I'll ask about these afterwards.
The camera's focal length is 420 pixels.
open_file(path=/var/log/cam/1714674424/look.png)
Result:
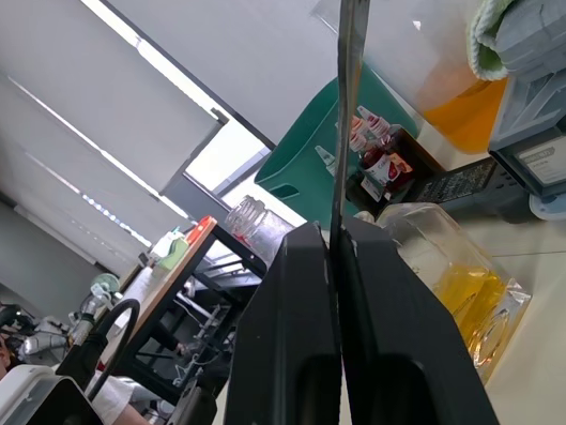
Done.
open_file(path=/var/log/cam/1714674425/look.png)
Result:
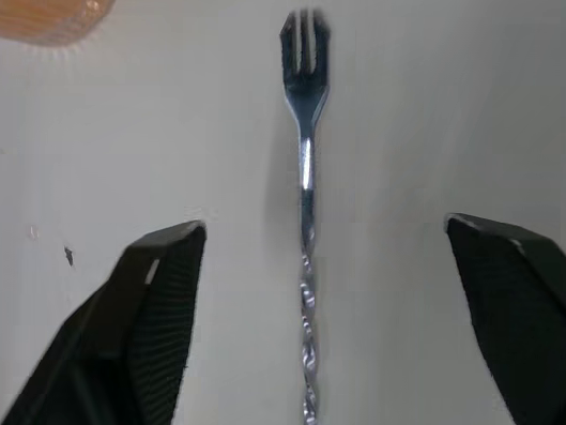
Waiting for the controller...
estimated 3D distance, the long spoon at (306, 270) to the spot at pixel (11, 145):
0.13 meters
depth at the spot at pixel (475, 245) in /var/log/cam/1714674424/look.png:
0.30 meters
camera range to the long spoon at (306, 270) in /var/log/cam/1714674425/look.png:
0.14 meters
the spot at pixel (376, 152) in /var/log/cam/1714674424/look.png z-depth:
0.54 meters
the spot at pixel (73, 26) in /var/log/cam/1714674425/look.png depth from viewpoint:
0.15 meters
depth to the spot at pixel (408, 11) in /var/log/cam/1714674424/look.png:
0.42 meters
